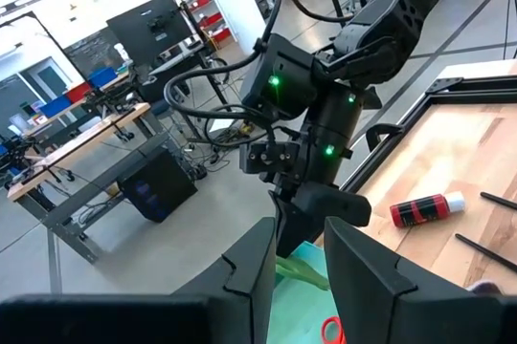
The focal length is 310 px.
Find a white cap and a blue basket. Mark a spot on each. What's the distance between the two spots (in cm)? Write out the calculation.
White cap: pixel (456, 201), depth ≈ 43.2 cm
Blue basket: pixel (102, 75), depth ≈ 384.2 cm
Difference in the image plane ≈ 269.5 cm
Depth difference = 384.2 - 43.2 = 341.0 cm
Total distance = √(difference in the image plane² + depth difference²) = √(269.5² + 341.0²) = 434.6 cm
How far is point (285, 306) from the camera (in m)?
0.453
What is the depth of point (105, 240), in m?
2.911
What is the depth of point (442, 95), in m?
0.670
